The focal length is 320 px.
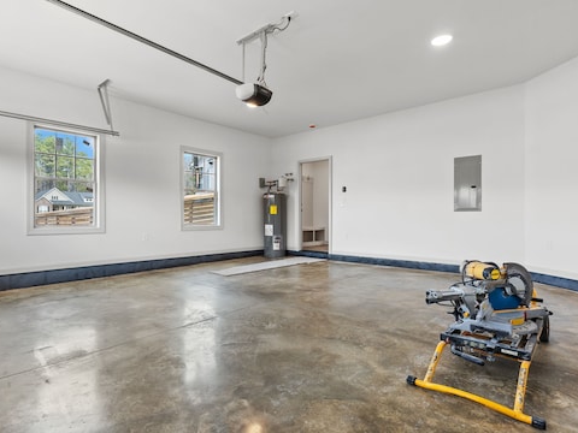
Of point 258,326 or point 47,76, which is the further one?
point 47,76

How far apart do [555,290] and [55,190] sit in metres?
7.31

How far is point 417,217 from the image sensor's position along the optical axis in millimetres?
6280

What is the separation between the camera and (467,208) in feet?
18.9

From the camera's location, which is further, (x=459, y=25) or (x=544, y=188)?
(x=544, y=188)

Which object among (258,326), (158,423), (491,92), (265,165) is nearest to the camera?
(158,423)

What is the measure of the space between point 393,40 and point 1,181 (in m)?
5.39

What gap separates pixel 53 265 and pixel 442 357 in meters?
5.19

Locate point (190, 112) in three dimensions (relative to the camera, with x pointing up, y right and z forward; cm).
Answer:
(207, -197, 620)

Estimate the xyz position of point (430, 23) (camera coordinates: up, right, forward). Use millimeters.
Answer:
(2037, 1471, 3522)

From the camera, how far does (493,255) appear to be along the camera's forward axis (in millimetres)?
5518

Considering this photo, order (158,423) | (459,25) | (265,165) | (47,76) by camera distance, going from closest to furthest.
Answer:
(158,423)
(459,25)
(47,76)
(265,165)

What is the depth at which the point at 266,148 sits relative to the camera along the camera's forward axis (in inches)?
329

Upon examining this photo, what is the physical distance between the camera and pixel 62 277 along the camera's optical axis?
4.68 meters

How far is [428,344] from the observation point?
2601 millimetres

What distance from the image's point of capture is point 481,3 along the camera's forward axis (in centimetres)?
323

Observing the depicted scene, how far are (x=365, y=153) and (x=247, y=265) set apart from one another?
11.2 feet

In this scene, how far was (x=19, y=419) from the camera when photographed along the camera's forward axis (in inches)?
58.8

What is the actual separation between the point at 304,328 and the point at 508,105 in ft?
16.4

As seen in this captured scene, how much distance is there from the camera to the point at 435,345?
8.45 ft

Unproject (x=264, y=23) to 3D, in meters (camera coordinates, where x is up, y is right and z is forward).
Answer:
(2.02, -0.27, 3.33)

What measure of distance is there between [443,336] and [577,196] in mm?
3892

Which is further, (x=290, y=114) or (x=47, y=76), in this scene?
(x=290, y=114)
